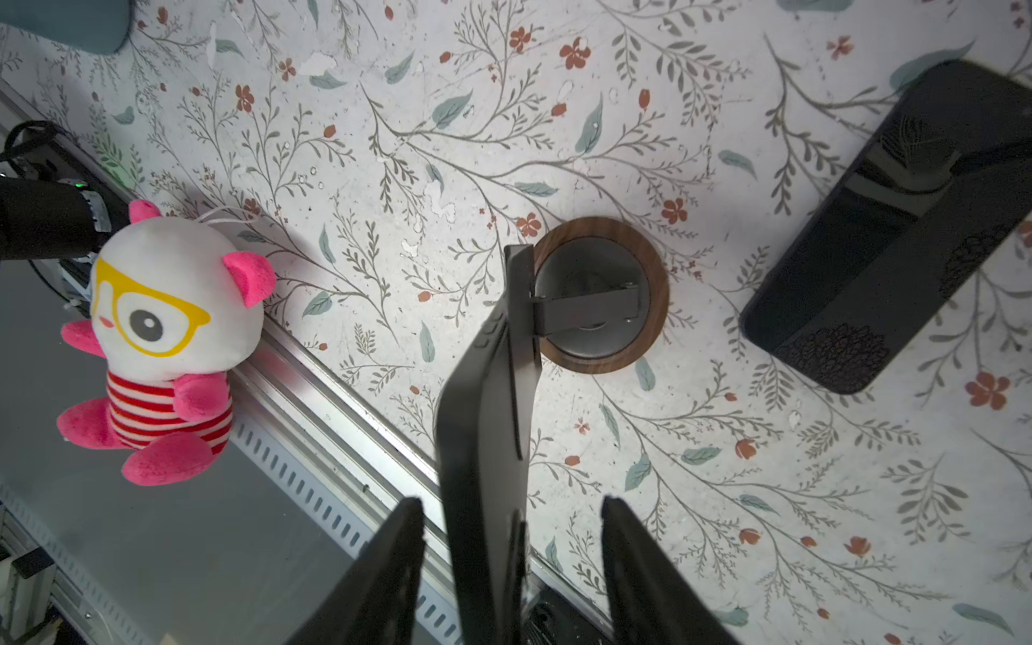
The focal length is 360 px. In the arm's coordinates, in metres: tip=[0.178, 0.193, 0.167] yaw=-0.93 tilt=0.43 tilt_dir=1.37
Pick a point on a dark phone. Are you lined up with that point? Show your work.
Dark phone: at (930, 198)
Going straight down, the gripper lands at: (509, 519)
Error right in the picture ≈ 0.169 m
Error up in the picture ≈ 0.090 m
Picture right, in the arm's axes = (cos(yaw), sin(yaw)) = (cos(-0.93), sin(-0.93)) = (0.598, -0.802)
Picture up, in the arm's axes = (-sin(yaw), cos(yaw)) = (0.802, 0.598)
Move = error right × picture right + error up × picture up = 0.169 × (0.598, -0.802) + 0.090 × (0.802, 0.598) = (0.173, -0.082) m
Target = tip + move = (0.178, 0.193) + (0.173, -0.082) = (0.351, 0.111) m
Distance to move = √(0.173² + (-0.082)²) = 0.191 m
Lined up (within 0.02 m)? 0.191 ≥ 0.02, so no
